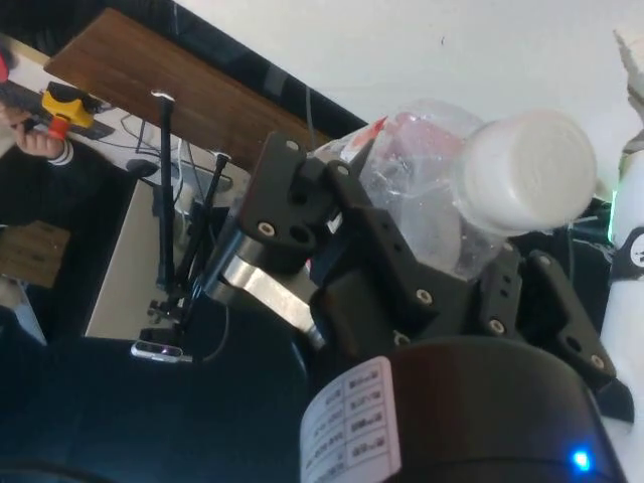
**Question:** Is the spot at pixel (x=32, y=339) or the spot at pixel (x=185, y=101) the nearer one?
**Answer:** the spot at pixel (x=185, y=101)

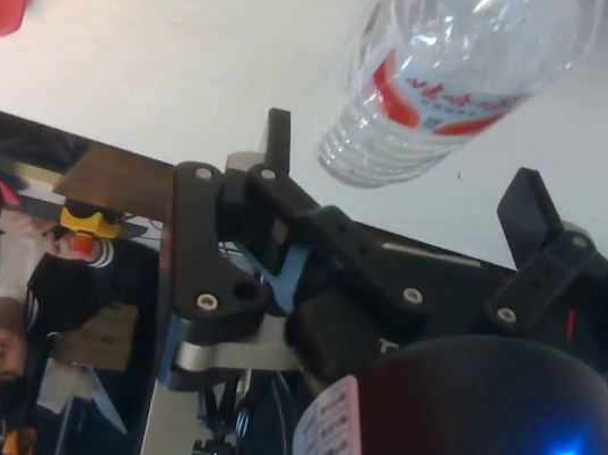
**Question:** Is the spot at pixel (x=565, y=198) or the spot at pixel (x=255, y=90) the nearer one?
**Answer:** the spot at pixel (x=255, y=90)

